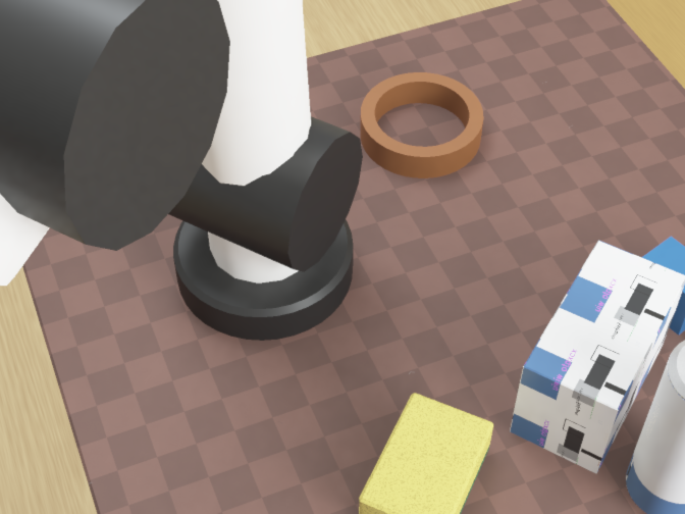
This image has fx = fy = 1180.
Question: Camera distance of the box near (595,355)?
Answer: 0.730 metres.

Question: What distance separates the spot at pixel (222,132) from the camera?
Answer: 0.707 metres.

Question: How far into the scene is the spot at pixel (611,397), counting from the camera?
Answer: 0.710 metres.

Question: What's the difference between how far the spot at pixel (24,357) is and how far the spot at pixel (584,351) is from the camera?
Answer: 0.969 metres.

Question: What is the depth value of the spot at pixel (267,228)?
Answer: 0.744 metres.

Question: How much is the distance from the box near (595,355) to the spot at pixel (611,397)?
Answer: 0.031 metres.

